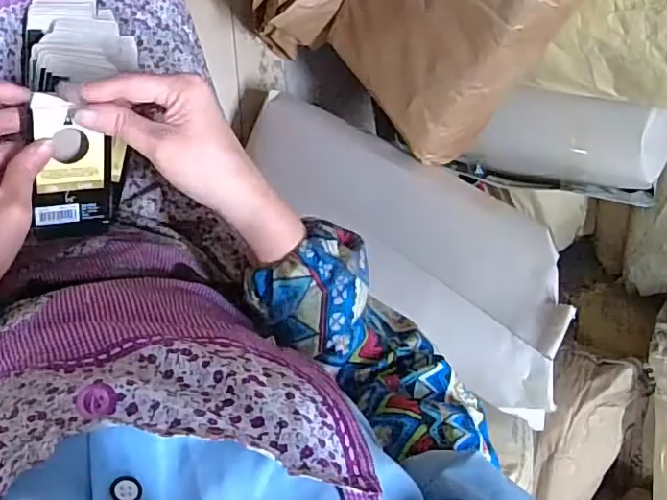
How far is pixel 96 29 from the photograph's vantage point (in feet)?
1.361

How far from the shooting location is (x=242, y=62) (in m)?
1.029

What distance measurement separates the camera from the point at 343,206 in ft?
2.603

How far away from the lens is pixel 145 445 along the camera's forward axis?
215 mm

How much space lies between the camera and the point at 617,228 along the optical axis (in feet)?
4.063

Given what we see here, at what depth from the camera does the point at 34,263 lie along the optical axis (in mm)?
371

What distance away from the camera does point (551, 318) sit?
2.436 ft

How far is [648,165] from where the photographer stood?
36.74 inches

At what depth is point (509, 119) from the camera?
3.307 ft

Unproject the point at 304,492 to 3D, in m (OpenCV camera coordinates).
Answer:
(-0.005, 0.091, 0.213)
